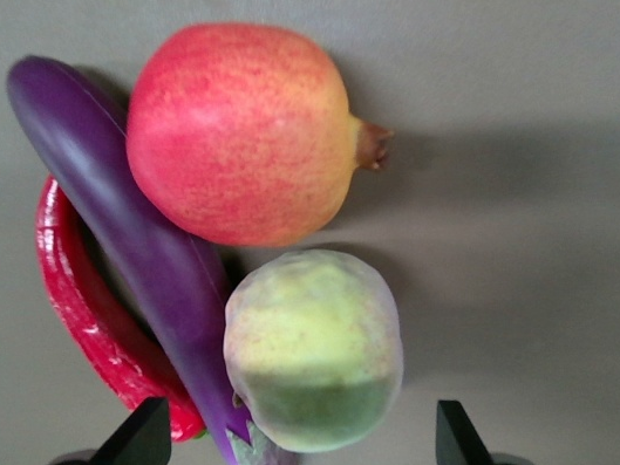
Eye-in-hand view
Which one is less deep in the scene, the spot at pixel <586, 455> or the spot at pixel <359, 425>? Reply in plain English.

Should be the spot at pixel <359, 425>.

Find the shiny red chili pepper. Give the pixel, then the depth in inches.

<82, 302>, 8 inches

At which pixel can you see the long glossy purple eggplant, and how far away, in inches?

<148, 245>, 7 inches

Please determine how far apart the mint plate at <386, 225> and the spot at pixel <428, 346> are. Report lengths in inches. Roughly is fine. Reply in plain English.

I can't answer that: there isn't a mint plate in the photo.

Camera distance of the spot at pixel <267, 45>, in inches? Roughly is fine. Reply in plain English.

Somewhere near 5 inches.

